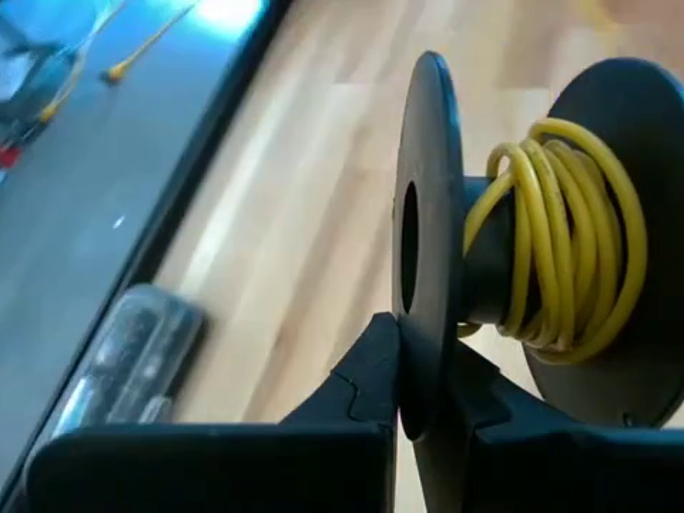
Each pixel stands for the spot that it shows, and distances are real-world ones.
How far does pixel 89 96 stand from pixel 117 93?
10.04 inches

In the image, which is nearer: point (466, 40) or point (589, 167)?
point (589, 167)

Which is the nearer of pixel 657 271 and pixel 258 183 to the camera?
pixel 657 271

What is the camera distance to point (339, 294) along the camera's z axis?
304 millimetres

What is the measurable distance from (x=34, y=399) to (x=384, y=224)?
1.784m

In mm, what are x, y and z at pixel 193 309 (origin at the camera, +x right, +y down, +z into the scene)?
(-105, 38, 327)

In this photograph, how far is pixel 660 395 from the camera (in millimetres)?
77

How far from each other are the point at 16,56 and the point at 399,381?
381.2cm

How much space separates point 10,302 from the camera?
1946 mm

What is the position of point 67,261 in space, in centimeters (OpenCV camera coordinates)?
(-113.6, 2.1, 190.9)

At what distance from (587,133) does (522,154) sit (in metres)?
0.014

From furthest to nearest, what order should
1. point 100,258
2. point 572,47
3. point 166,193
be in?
point 100,258, point 166,193, point 572,47

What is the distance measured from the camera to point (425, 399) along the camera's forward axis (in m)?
0.076

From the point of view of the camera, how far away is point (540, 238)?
0.086 meters

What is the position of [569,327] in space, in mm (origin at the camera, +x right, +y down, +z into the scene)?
(43, 13, 87)

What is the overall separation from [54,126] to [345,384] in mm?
3080

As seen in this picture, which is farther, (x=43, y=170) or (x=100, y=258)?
(x=43, y=170)

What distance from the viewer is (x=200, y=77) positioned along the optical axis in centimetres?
216.2

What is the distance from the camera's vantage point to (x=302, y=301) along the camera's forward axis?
12.37 inches

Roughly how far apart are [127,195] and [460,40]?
1874 millimetres

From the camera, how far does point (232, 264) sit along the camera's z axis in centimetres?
35.8

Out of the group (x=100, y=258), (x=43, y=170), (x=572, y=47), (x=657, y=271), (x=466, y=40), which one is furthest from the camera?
(x=43, y=170)

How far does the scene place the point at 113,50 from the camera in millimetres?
2728
